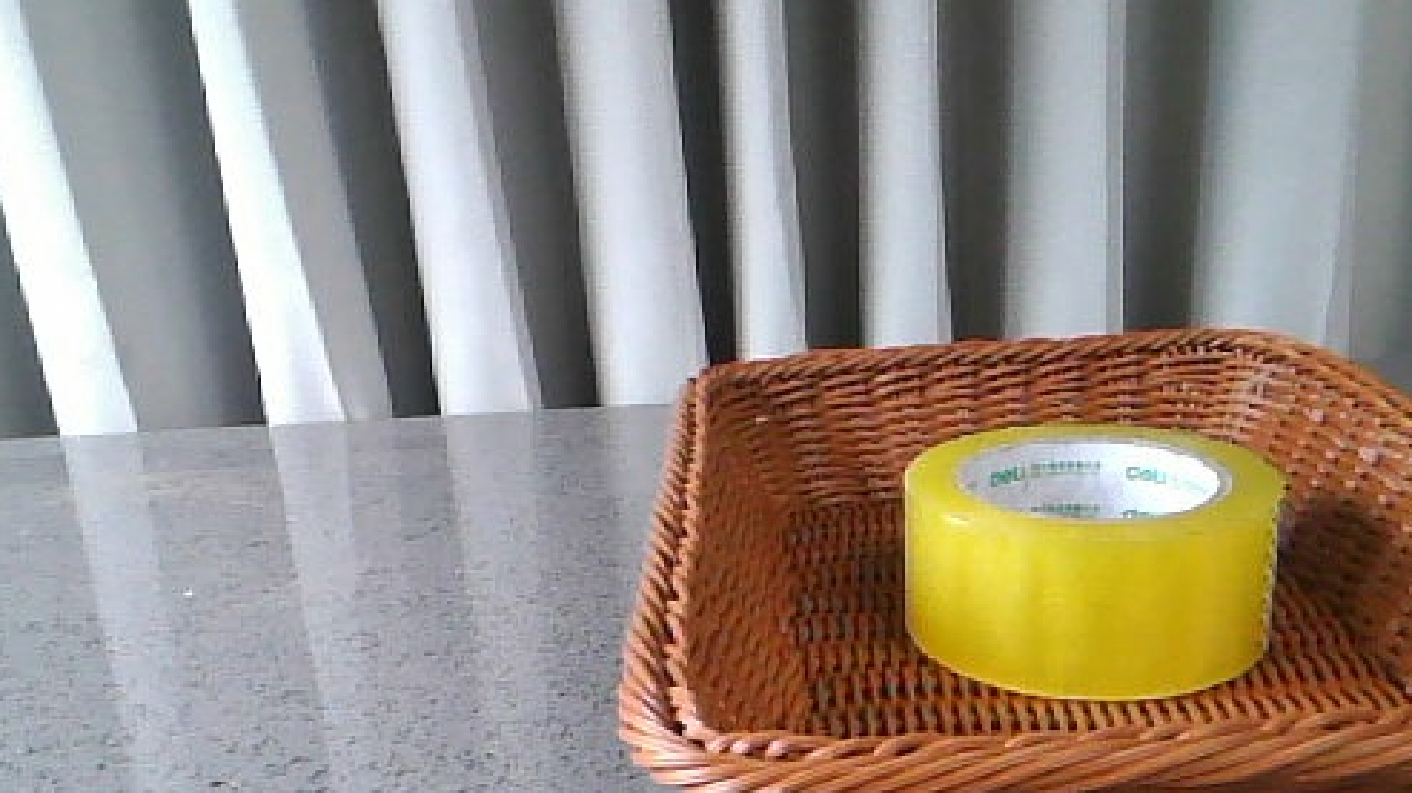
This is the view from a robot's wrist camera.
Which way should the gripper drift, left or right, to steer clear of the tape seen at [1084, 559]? left
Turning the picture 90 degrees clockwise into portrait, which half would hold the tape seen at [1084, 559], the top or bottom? bottom
